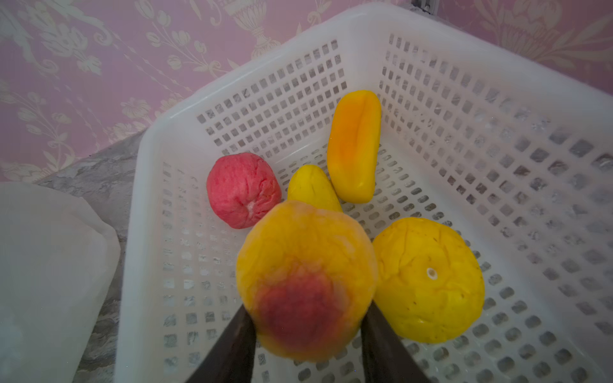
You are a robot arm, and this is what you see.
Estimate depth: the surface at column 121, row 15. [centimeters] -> 32.4
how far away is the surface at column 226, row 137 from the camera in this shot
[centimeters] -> 24.3
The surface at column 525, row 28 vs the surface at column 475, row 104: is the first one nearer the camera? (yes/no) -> no
